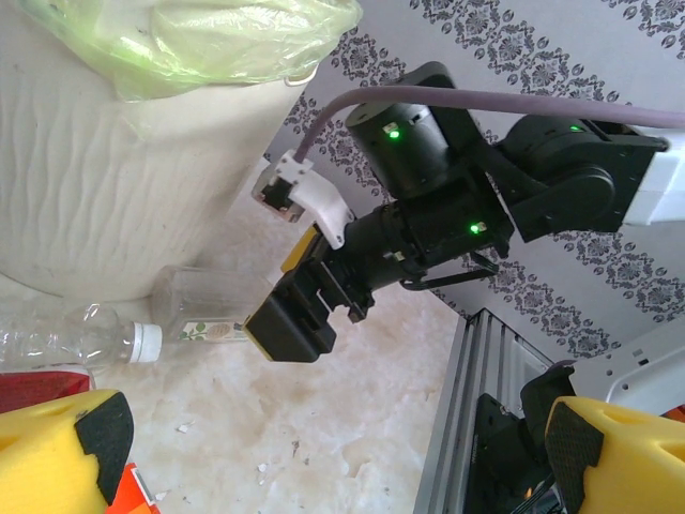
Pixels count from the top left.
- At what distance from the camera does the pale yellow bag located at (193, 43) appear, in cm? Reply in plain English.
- The distance from the camera to the pale yellow bag located at (193, 43) is 22.4 cm.
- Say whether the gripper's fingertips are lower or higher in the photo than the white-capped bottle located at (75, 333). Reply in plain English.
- The gripper's fingertips are lower in the photo.
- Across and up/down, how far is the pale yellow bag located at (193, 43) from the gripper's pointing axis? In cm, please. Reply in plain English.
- In the end effector's frame, pointing the fingers straight at the pale yellow bag located at (193, 43) calls for a shift of 7.9 cm left and 7.8 cm up.
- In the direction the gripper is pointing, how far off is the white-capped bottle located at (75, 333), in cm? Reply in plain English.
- The remaining forward travel before the fingers are even with the white-capped bottle located at (75, 333) is 20.5 cm.
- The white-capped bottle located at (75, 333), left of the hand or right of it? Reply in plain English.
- With the gripper as reference, the white-capped bottle located at (75, 333) sits to the left.
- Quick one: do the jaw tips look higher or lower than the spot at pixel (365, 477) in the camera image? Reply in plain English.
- In the camera image, the jaw tips appear higher than the spot at pixel (365, 477).
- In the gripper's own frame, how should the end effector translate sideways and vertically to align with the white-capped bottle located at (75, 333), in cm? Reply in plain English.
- Aligning the claw with the white-capped bottle located at (75, 333) in the gripper's own frame takes 21.2 cm left and 12.9 cm down.
